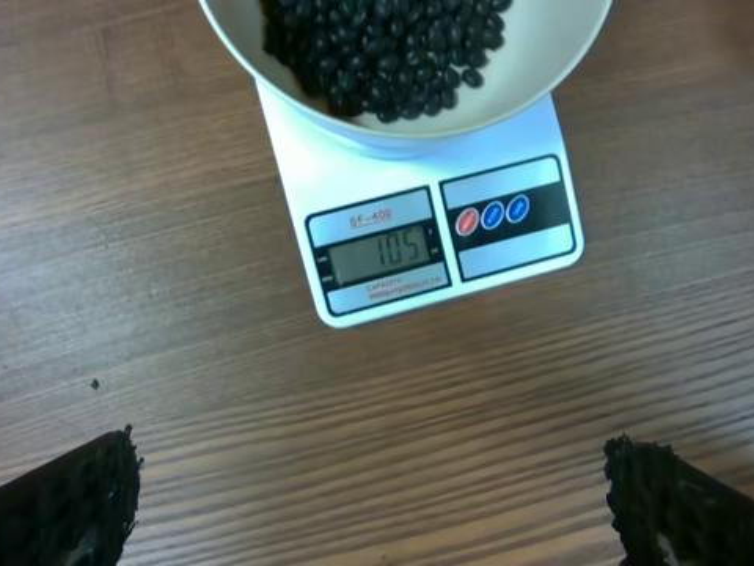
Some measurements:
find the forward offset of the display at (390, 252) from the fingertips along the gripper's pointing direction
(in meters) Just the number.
0.180
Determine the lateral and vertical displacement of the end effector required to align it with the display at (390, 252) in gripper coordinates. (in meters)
right: 0.002 / down: 0.032
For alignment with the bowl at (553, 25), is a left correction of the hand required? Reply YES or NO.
NO.
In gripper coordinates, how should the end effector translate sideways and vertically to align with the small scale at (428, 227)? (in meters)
right: 0.022 / down: 0.020
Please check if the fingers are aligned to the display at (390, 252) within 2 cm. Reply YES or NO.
NO.
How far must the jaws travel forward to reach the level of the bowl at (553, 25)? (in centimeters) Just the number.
17.7
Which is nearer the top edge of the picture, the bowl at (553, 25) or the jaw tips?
The bowl at (553, 25).
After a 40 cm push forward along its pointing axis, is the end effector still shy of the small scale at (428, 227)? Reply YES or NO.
NO.
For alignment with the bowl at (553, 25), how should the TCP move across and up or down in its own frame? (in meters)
right: 0.073 / up: 0.076
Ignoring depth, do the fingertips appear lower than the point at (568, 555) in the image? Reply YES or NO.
NO.
